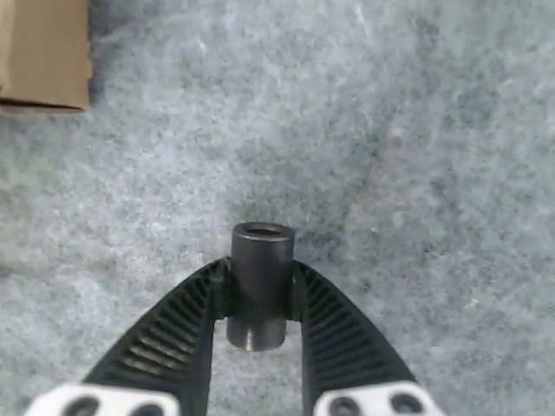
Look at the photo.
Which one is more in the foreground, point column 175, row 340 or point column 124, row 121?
point column 175, row 340
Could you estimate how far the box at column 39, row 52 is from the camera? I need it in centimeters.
10.2 centimeters
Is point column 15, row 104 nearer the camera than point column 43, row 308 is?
yes
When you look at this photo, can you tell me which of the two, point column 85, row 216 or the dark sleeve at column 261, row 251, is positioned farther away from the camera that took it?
point column 85, row 216
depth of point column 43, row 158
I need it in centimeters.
12.9 centimeters
